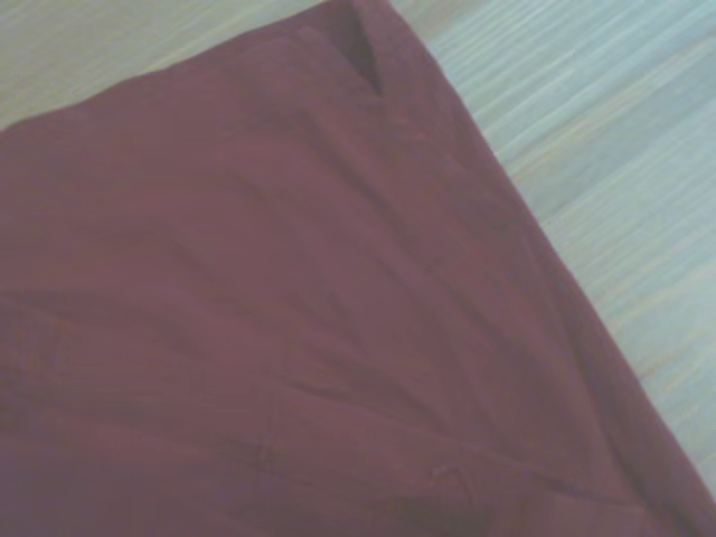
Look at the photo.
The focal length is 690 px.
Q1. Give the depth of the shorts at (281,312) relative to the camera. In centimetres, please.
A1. 18.9 cm

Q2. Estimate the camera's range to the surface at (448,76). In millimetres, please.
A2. 198 mm

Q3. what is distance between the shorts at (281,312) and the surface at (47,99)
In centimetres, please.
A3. 9.5 cm

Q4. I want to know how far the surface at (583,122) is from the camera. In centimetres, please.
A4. 19.3 cm

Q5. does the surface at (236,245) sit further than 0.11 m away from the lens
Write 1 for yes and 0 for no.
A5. 1

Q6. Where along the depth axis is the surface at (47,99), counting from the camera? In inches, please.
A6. 8.0 in

